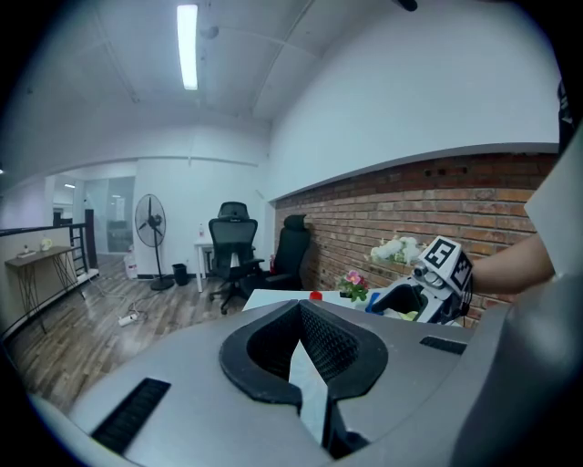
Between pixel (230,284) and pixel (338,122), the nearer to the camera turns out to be pixel (338,122).
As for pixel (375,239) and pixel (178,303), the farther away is pixel (178,303).
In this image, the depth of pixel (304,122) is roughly 133.8 cm.
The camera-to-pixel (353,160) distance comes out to 80.8 cm.
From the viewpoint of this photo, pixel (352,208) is 101.4 cm away.
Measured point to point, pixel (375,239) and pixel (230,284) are 174.4 cm apart.
